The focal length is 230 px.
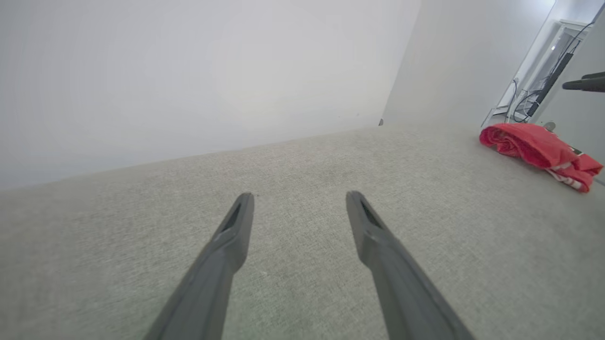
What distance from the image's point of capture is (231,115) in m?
0.45

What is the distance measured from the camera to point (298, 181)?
0.26 meters

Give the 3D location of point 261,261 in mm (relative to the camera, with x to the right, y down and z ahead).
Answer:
(-27, 74, 171)

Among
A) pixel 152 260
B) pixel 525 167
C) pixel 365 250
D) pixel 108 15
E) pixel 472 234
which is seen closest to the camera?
pixel 365 250

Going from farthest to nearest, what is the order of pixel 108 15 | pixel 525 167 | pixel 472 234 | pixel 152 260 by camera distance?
pixel 525 167, pixel 108 15, pixel 472 234, pixel 152 260

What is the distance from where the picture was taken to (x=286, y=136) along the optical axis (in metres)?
0.54

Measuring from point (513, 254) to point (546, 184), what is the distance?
0.21 meters

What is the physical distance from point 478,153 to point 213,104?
0.46 m

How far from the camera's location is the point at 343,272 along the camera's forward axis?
0.17m

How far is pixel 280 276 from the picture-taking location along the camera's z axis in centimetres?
16.3

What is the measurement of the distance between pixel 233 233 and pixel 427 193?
24.3cm

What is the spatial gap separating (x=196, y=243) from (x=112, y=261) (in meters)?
0.06

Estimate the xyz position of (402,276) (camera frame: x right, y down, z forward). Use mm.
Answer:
(29, 32, 64)

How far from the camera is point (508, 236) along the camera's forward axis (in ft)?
0.71

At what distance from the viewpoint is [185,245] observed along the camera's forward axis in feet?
0.58

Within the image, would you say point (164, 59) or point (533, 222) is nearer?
point (533, 222)

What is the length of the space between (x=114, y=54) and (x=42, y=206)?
0.716 ft

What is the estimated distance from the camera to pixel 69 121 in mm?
320

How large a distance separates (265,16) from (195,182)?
30.8 centimetres

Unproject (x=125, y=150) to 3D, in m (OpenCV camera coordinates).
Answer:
(-0.287, -0.020, 0.379)

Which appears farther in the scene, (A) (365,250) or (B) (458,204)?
(B) (458,204)

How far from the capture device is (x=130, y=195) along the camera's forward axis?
8.70 inches

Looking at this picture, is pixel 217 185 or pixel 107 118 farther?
pixel 107 118
